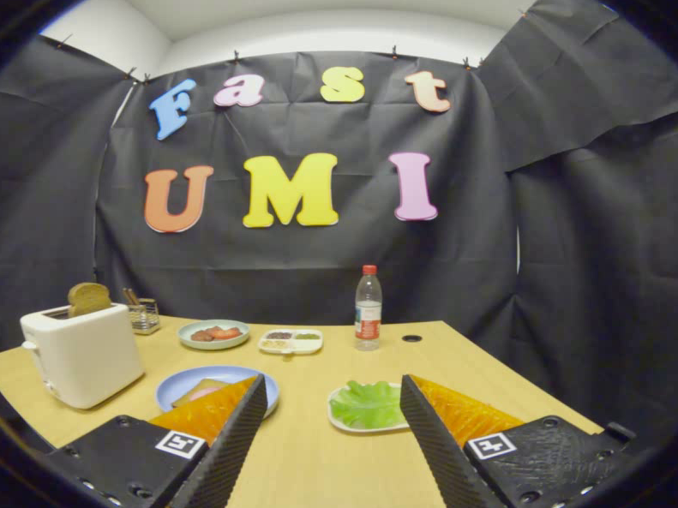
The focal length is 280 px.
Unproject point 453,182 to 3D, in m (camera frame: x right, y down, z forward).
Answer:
(0.447, -0.323, 0.989)

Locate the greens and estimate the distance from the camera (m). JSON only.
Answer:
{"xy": [367, 403], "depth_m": 0.361}

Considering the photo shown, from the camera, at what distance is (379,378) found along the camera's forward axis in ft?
1.569

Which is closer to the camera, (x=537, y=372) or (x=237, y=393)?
(x=237, y=393)

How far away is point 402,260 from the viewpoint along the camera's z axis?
1.000m

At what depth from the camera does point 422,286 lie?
1006mm

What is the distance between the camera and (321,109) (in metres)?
1.000

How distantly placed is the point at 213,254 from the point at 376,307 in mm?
681

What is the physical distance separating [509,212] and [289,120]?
994 millimetres

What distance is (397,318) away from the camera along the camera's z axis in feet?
3.293

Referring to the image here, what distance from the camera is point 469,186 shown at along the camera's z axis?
38.33 inches

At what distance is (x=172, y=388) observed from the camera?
0.345 meters

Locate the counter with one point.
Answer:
[320, 475]

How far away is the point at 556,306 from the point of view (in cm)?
70.7

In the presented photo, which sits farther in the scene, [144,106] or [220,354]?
[144,106]

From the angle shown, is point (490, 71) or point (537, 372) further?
point (490, 71)

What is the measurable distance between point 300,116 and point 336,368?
105.1 centimetres

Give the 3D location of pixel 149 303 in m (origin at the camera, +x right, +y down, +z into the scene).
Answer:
(-0.601, 0.178, 0.708)

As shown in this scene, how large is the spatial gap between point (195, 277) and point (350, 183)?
0.728 metres
